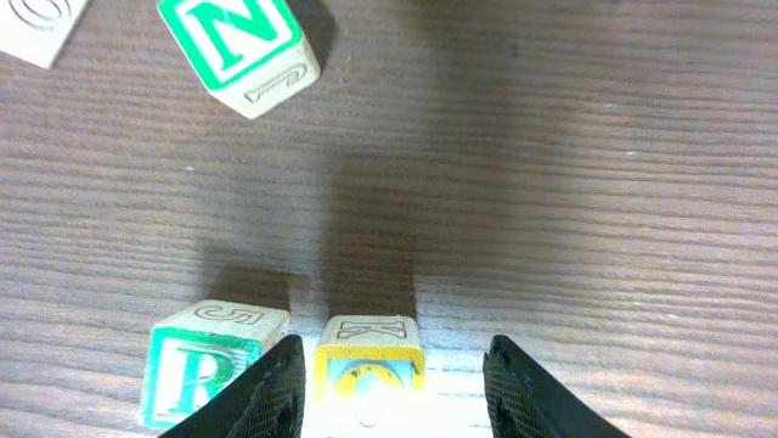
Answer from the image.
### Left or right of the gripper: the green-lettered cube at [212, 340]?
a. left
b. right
a

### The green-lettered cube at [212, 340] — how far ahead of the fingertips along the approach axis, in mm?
9 millimetres.

